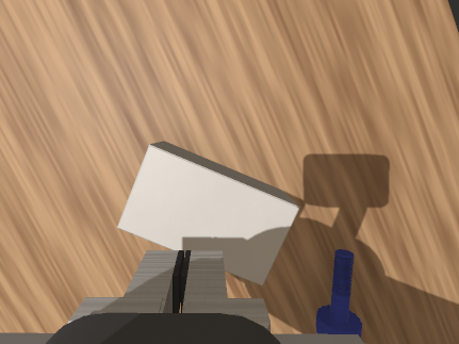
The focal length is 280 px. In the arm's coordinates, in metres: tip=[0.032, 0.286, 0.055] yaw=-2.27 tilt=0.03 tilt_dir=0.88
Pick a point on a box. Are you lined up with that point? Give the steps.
Box: at (208, 210)
Spot straight below the gripper: (191, 239)
Error right in the picture ≈ 0.009 m
Error up in the picture ≈ 0.017 m
Picture right, in the arm's axes = (cos(yaw), sin(yaw)) = (cos(-2.27), sin(-2.27)) = (-0.644, -0.765)
Picture up, in the arm's axes = (-sin(yaw), cos(yaw)) = (0.765, -0.644)
Move = error right * picture right + error up * picture up = 0.009 * (-0.644, -0.765) + 0.017 * (0.765, -0.644) = (0.007, -0.018) m
Goal = tip + move = (0.032, 0.286) + (0.007, -0.018) = (0.039, 0.268) m
Length of the move = sqrt(0.007^2 + (-0.018)^2) = 0.019 m
Lined up (within 0.02 m)? 0.019 < 0.02, so yes
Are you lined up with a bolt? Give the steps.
Bolt: at (340, 300)
Spot straight below the gripper: (191, 239)
Error right in the picture ≈ 0.098 m
Error up in the picture ≈ -0.051 m
Picture right, in the arm's axes = (cos(yaw), sin(yaw)) = (cos(-2.27), sin(-2.27)) = (-0.644, -0.765)
Picture up, in the arm's axes = (-sin(yaw), cos(yaw)) = (0.765, -0.644)
Move = error right * picture right + error up * picture up = 0.098 * (-0.644, -0.765) + (-0.051) * (0.765, -0.644) = (-0.102, -0.042) m
Goal = tip + move = (0.032, 0.286) + (-0.102, -0.042) = (-0.070, 0.244) m
Length of the move = sqrt((-0.102)^2 + (-0.042)^2) = 0.110 m
Lined up (within 0.02 m)? 0.110 >= 0.02, so no
